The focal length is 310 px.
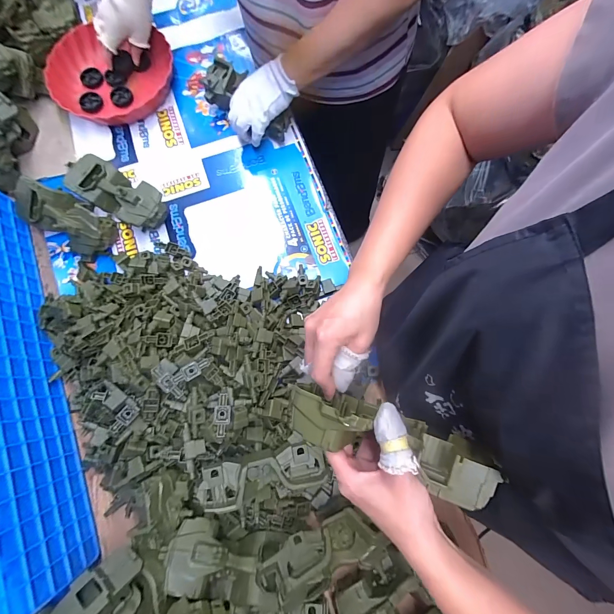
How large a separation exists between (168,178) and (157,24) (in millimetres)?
397

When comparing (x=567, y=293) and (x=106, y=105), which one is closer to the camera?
(x=567, y=293)

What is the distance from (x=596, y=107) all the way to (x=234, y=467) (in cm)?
47.3

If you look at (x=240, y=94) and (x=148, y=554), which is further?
(x=240, y=94)

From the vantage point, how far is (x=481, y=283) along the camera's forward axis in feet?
0.69

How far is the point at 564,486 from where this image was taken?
0.527 feet

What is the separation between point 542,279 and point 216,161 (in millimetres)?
610

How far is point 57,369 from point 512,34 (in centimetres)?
125.2

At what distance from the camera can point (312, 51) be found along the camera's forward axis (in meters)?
0.45

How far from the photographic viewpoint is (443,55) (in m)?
1.01

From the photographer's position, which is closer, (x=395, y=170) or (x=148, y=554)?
(x=395, y=170)

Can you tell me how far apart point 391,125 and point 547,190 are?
1259 millimetres

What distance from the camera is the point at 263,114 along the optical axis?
53.5 centimetres

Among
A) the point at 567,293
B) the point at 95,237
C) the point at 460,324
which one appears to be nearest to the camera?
the point at 567,293

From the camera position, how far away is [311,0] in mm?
435

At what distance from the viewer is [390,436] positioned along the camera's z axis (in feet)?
0.79

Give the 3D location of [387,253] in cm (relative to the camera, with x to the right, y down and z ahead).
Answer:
(8.0, -5.3, 30.9)

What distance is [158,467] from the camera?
1.418 ft

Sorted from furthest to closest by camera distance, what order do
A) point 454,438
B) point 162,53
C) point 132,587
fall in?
point 162,53 > point 132,587 > point 454,438

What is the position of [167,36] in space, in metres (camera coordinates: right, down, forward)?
(-0.324, -0.627, 0.717)

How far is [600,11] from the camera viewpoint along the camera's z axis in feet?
0.56

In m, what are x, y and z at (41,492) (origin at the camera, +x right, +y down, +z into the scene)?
(-0.345, 0.240, 0.401)

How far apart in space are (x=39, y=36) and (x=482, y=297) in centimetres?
93.7
